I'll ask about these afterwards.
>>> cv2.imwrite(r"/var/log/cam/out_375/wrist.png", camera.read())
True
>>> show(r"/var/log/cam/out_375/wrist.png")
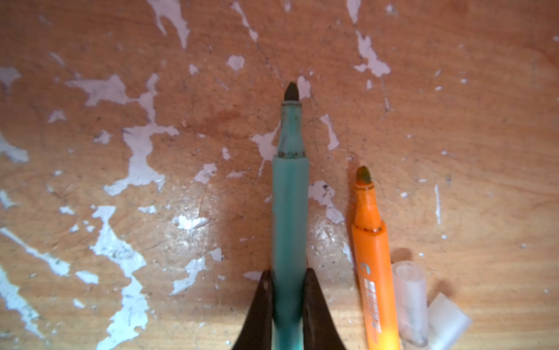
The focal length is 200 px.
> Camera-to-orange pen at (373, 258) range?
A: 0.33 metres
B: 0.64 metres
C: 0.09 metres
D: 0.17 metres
C: 0.09 metres
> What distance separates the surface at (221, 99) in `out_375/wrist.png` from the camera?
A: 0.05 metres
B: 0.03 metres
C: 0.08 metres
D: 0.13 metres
C: 0.08 metres
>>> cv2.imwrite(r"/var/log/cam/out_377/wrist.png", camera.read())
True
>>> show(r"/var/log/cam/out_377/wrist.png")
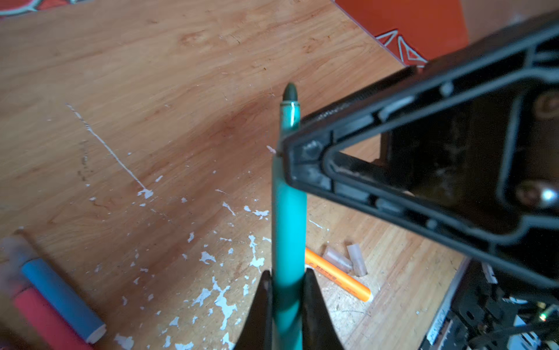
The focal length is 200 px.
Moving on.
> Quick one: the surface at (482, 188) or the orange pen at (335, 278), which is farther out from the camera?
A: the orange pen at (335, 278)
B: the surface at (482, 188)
A: the orange pen at (335, 278)
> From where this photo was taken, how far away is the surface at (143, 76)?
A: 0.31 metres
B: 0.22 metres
A: 0.31 metres
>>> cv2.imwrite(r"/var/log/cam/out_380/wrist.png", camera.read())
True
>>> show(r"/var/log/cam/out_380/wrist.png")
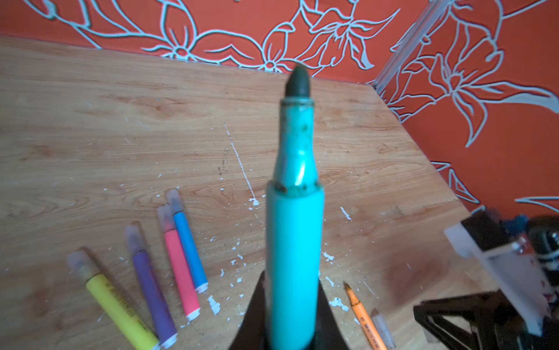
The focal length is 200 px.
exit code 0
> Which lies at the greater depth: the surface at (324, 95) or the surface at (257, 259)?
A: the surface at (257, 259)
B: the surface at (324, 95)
B: the surface at (324, 95)
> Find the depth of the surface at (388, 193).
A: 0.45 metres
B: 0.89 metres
A: 0.45 metres
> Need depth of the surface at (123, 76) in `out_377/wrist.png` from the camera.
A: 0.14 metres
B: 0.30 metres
B: 0.30 metres
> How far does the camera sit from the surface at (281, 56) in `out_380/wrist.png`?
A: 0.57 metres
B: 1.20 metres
A: 0.57 metres
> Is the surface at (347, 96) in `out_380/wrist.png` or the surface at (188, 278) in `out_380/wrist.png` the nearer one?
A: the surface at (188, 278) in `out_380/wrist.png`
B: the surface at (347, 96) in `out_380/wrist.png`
A: the surface at (188, 278) in `out_380/wrist.png`
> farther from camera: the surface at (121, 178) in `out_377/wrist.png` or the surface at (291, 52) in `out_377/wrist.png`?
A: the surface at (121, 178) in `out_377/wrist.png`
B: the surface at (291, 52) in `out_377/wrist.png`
B: the surface at (291, 52) in `out_377/wrist.png`
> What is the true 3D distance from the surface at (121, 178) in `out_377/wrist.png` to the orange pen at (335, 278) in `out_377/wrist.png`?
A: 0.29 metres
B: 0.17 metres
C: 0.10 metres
A: 0.29 metres
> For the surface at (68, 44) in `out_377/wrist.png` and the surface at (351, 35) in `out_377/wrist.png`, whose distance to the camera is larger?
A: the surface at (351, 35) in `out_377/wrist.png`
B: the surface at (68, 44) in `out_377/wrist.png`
A: the surface at (351, 35) in `out_377/wrist.png`
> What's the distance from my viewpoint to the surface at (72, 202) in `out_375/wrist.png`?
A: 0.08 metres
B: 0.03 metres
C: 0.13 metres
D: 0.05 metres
A: 0.08 metres
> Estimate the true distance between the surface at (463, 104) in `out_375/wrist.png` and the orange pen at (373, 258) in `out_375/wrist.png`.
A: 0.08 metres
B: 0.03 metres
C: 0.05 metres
A: 0.08 metres
